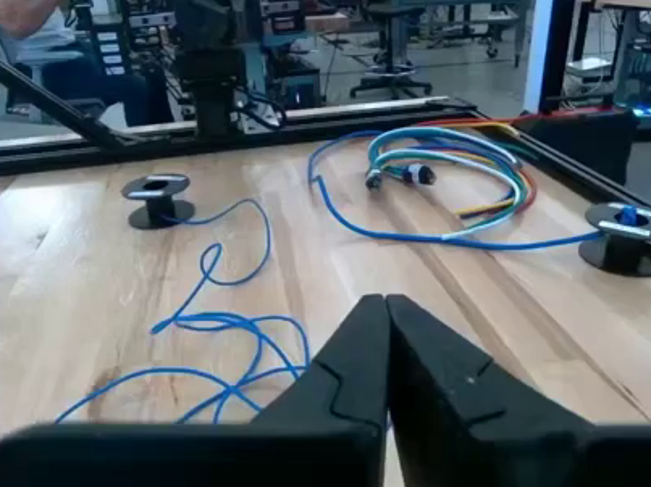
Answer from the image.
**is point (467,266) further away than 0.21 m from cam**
Yes.

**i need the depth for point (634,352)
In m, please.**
About 0.320 m.

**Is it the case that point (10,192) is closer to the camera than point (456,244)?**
No.

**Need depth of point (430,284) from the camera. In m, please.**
About 0.401 m.

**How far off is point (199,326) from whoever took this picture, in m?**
About 0.375 m.

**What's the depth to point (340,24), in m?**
About 2.043 m.

